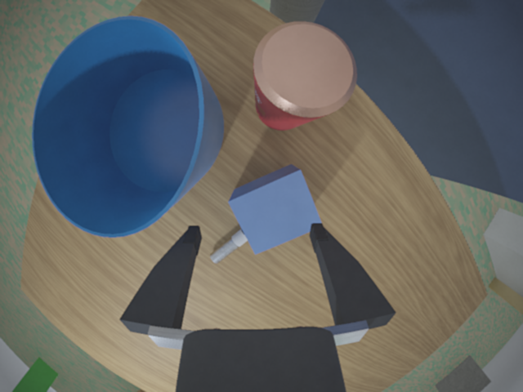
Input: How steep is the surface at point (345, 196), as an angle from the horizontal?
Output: approximately 0°
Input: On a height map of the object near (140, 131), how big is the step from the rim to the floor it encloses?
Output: approximately 10.9 cm
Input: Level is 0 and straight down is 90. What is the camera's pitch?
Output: approximately 77°
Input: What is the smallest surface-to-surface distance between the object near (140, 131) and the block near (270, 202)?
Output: approximately 3.1 cm
